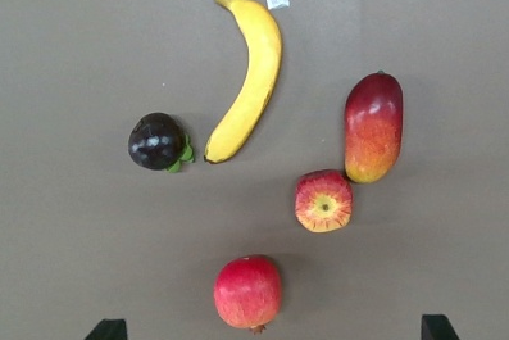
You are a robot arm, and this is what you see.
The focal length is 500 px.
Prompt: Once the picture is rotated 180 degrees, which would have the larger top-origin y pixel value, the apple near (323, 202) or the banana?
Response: the banana

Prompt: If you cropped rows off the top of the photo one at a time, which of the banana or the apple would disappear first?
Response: the banana

